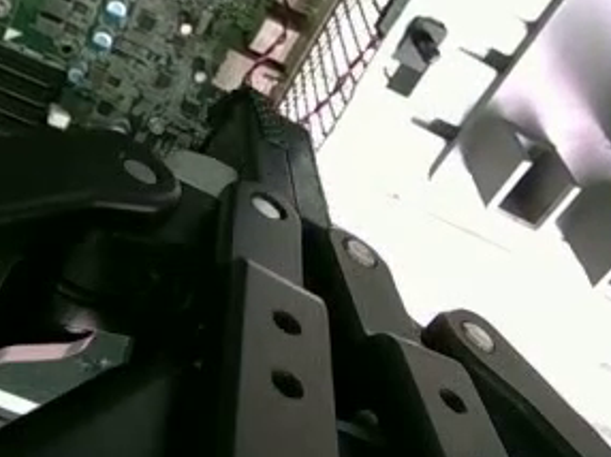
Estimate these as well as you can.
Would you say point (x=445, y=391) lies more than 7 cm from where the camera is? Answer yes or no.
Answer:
yes
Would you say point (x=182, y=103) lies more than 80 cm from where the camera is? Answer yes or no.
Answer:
no
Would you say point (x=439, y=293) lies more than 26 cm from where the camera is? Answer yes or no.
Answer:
yes
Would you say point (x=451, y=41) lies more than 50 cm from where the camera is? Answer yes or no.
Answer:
no
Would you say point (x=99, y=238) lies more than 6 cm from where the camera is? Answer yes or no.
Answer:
yes
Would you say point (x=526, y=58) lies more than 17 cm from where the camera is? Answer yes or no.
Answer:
yes
